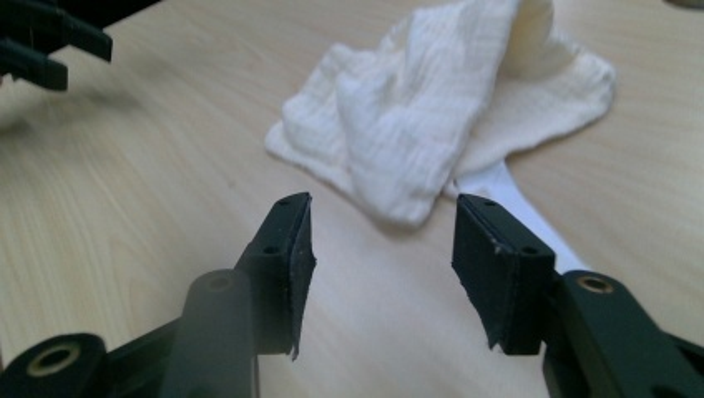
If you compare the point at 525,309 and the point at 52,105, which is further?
the point at 52,105

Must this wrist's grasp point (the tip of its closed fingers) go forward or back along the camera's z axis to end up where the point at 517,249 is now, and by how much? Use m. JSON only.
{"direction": "back", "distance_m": 0.042}

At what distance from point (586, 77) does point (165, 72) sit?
1.236 feet

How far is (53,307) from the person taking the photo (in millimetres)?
205

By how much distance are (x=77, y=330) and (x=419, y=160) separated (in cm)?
20.9

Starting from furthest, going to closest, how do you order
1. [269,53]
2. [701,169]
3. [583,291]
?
[269,53] > [701,169] > [583,291]

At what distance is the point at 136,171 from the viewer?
27.1cm

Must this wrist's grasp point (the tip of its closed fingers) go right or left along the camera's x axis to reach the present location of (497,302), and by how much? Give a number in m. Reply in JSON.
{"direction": "right", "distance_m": 0.022}

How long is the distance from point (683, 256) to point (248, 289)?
19.4 centimetres

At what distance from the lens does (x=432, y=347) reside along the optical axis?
0.15 m

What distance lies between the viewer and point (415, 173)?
20.5 cm

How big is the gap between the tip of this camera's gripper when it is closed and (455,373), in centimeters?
8.1

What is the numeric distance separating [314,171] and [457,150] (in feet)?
0.29

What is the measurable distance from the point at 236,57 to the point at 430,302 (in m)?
0.31

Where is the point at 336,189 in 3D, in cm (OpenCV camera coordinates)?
(-0.9, -0.5, 22.2)

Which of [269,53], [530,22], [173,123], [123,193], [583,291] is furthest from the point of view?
[269,53]

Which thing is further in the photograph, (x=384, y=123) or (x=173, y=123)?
(x=173, y=123)

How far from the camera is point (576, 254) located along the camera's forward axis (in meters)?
0.17

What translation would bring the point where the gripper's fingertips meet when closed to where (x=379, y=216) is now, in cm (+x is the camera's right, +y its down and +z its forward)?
(0.7, 0.3, 8.9)

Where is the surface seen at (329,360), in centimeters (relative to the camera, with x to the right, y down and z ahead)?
(-1.0, 7.2, 15.9)

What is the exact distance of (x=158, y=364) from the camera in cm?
6.1

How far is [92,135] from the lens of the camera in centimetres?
31.7

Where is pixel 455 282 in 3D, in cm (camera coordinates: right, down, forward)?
(5.0, 4.0, 17.2)

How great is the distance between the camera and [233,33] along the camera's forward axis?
395mm

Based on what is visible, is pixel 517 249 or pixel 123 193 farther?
pixel 123 193

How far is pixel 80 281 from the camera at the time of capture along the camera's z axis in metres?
0.21

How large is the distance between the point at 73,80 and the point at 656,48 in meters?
0.55
